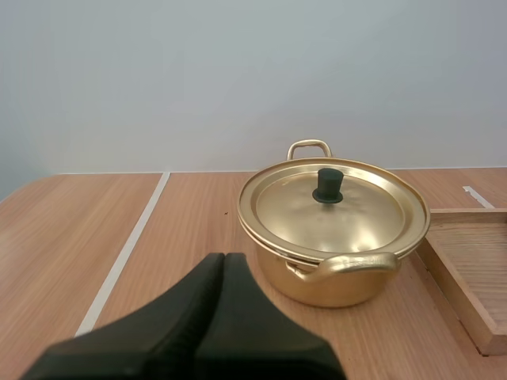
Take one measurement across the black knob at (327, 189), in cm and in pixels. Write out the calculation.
Actual span ≈ 3.1 cm
Endpoints: (327, 203), (328, 168)
Span in pixels = √((328 - 327)² + (203 - 168)²) = 35 px
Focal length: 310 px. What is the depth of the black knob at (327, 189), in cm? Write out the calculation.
Depth = focal length · actual span / span in pixels = 310 · 3.1 / 35 = 27.5 cm
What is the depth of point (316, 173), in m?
0.345
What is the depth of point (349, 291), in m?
0.242
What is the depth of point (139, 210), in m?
0.406
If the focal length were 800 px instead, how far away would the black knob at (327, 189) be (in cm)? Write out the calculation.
Depth = focal length · actual span / span in pixels = 800 · 3.1 / 35 = 70.9 cm
